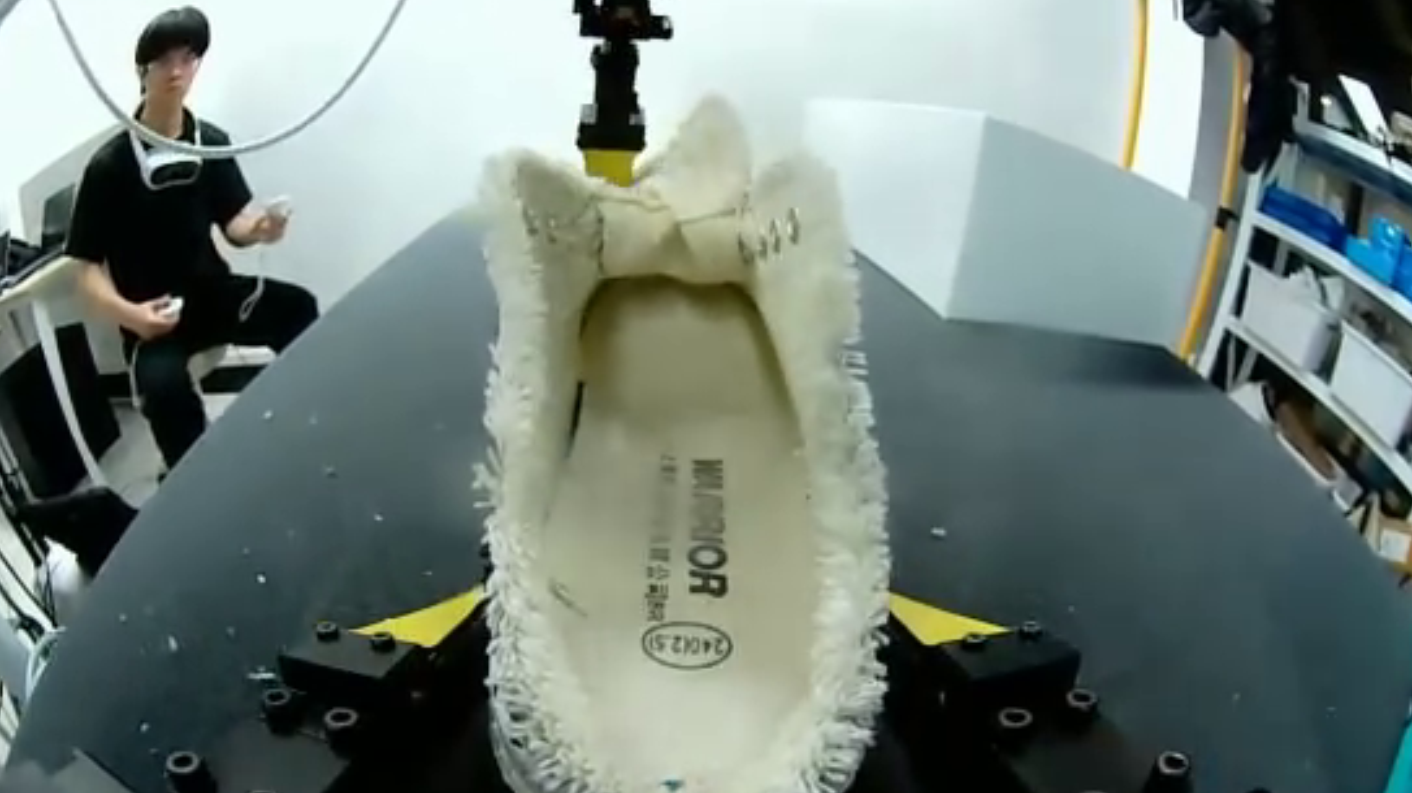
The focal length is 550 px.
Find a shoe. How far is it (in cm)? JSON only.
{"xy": [685, 474], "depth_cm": 14.3}
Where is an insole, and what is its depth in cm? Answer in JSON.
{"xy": [677, 544], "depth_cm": 12.7}
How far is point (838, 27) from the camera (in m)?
1.178
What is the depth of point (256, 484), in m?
0.154
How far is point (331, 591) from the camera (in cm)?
12.3
